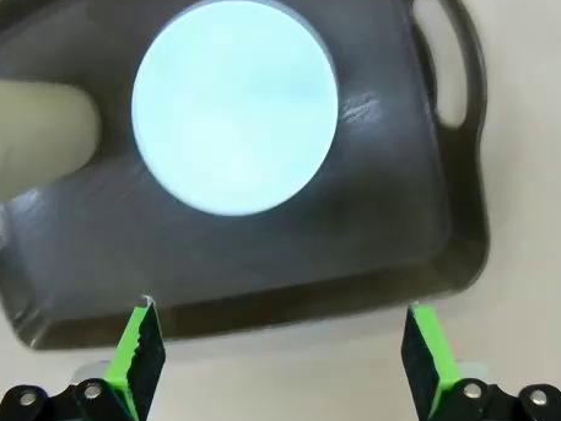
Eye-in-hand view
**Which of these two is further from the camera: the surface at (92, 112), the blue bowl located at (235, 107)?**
surface at (92, 112)

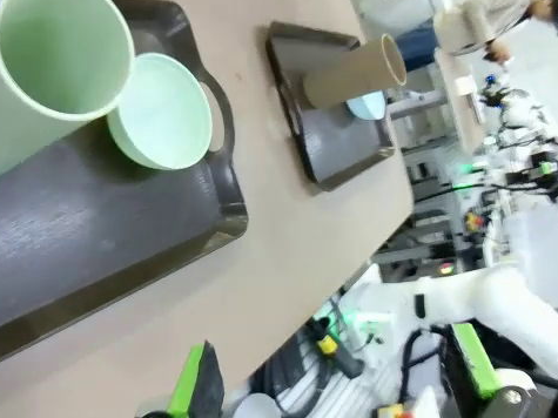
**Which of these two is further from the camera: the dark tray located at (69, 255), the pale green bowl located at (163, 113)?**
pale green bowl

